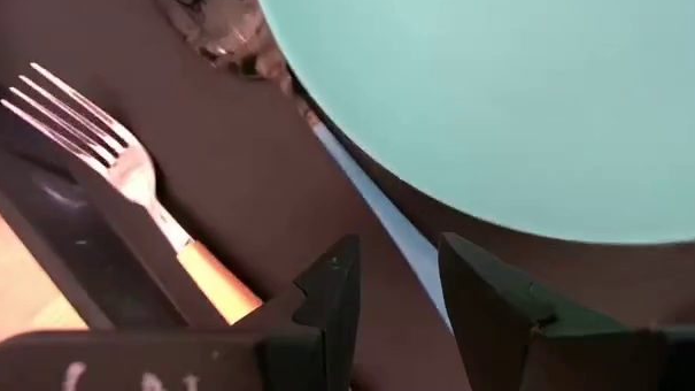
Query: Before approaching the fork near (122,173), how far must I move horizontally and vertically to be lined up in mm?
Result: left by 121; up by 5
Query: Please estimate how far the plate near (512,92) lies ahead of the gripper tips along its pointing axis. Use mm. Number only.
Result: 44
Query: Which way should you move, and how far in each direction, so you point directly at the plate near (512,92) in mm?
Result: right by 44; up by 42
Query: Is the gripper going to be short of the fork near (122,173) even after moving 27 mm in the direction it points?
Result: Yes.
